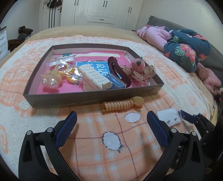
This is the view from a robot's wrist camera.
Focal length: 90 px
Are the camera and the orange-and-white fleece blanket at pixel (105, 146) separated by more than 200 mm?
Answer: no
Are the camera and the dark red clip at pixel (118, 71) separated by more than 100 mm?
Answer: yes
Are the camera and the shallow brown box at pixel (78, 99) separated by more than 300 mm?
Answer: no
